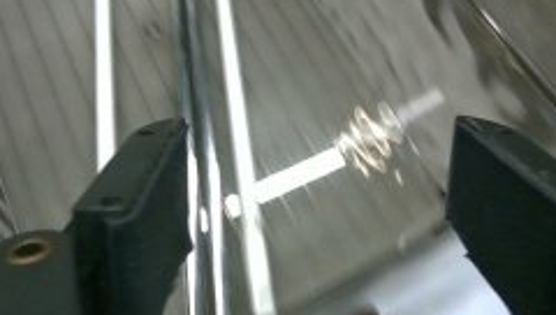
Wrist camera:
What's the difference between how far the spot at (341, 251) is and how far the spot at (98, 267) is from the camera in m? Leave out the unit.
0.118

What distance separates the spot at (309, 174) from the camera in m? Leave out the unit.
0.196

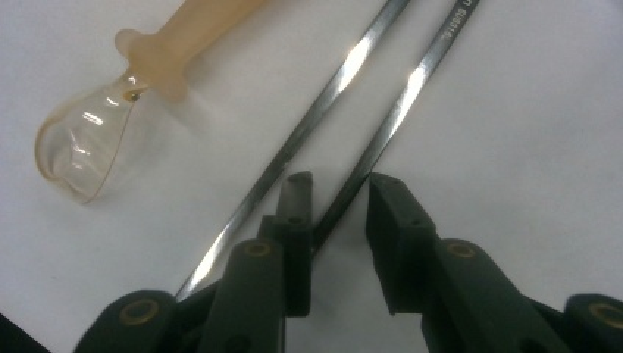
What distance separates the spot at (373, 244) from the camera in m? Leave out the unit.
0.086

